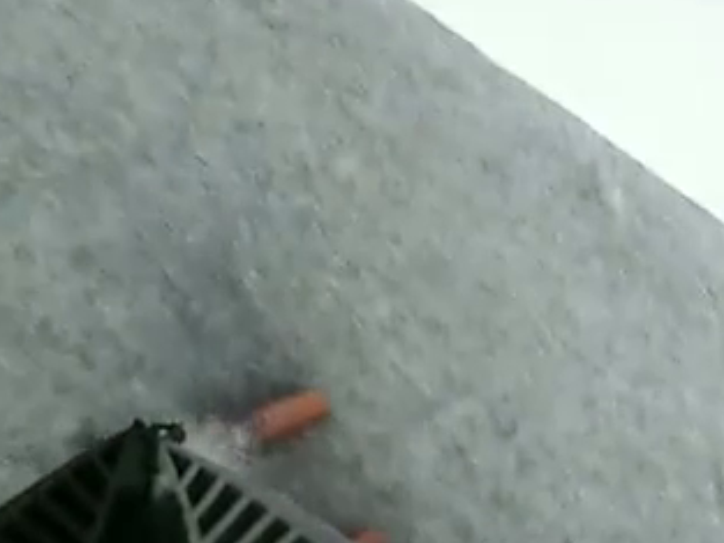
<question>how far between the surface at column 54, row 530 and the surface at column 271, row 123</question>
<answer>about 0.230 m</answer>
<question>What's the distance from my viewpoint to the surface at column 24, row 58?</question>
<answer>about 0.275 m</answer>
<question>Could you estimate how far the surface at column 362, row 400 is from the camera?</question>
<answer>about 0.285 m</answer>
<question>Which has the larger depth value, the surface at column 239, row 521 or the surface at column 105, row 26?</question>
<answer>the surface at column 105, row 26</answer>
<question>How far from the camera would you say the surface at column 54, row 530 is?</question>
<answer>about 0.107 m</answer>
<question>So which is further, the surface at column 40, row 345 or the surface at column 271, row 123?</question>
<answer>the surface at column 271, row 123</answer>
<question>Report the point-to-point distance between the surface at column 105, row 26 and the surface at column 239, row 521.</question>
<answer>about 0.224 m</answer>
